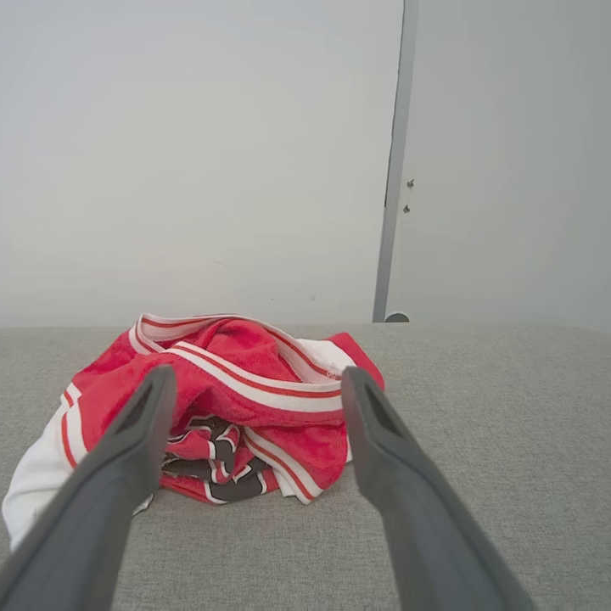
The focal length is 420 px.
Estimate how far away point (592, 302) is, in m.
0.700
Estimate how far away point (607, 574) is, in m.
0.207
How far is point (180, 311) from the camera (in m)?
0.674
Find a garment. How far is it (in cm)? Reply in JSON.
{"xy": [259, 438], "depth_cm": 25.1}
